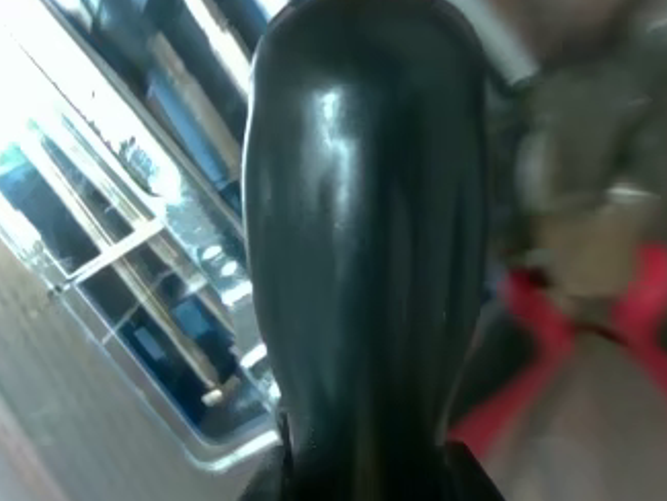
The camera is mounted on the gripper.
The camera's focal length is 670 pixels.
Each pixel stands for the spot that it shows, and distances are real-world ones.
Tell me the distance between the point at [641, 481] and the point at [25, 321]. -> Approximately 0.143 m.
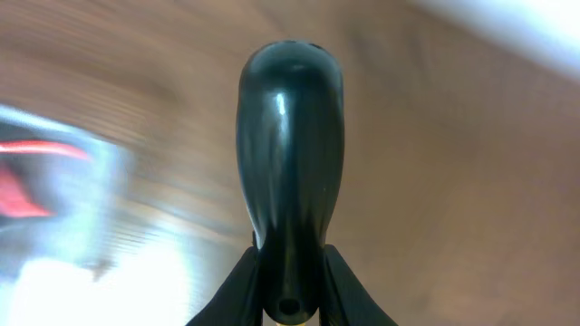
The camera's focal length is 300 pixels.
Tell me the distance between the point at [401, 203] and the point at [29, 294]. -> Approximately 0.407 m.
